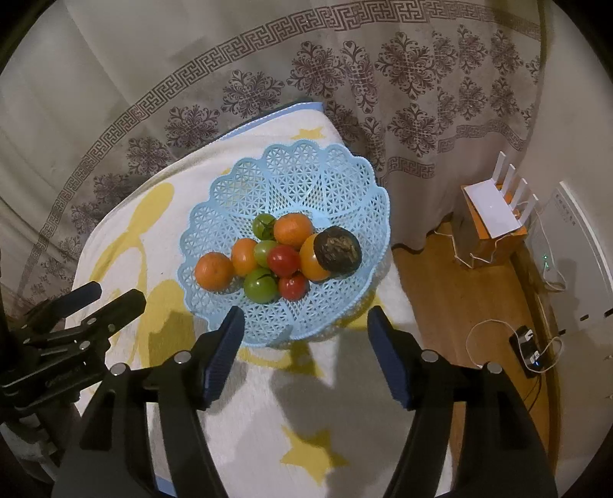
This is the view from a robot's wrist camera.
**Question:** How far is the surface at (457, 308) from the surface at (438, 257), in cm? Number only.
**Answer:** 22.5

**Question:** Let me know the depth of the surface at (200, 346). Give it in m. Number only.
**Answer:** 0.081

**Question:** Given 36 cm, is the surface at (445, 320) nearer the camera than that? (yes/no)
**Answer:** no

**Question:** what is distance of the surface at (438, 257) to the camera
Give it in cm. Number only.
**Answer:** 85.8

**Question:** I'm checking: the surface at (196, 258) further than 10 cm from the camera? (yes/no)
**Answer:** yes

